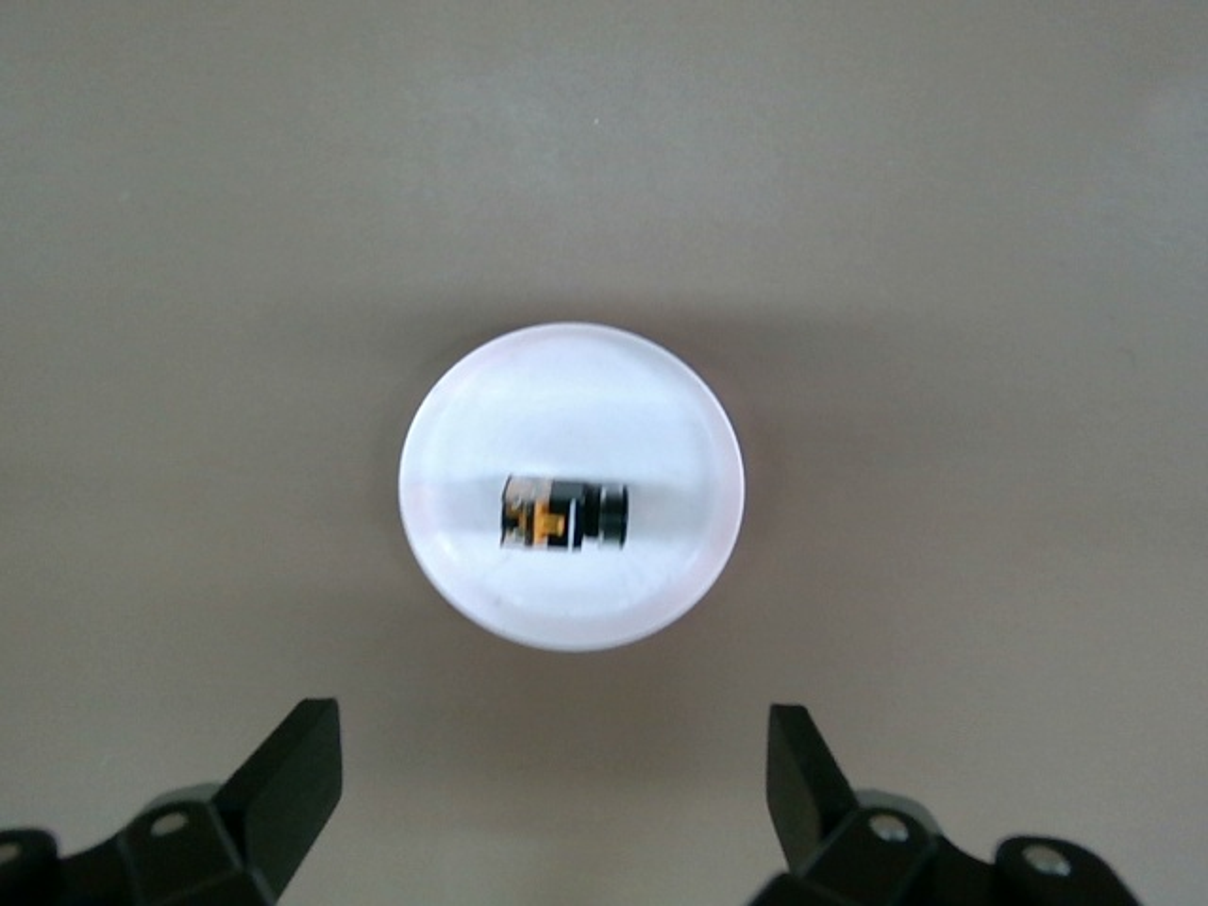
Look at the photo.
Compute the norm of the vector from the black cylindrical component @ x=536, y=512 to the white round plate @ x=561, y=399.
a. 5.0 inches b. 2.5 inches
b
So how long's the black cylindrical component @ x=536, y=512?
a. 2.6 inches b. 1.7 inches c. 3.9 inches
a
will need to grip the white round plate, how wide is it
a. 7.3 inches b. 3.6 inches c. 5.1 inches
a
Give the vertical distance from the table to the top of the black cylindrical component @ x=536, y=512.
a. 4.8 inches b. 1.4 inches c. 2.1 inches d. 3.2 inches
b
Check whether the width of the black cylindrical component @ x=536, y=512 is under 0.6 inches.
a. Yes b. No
b
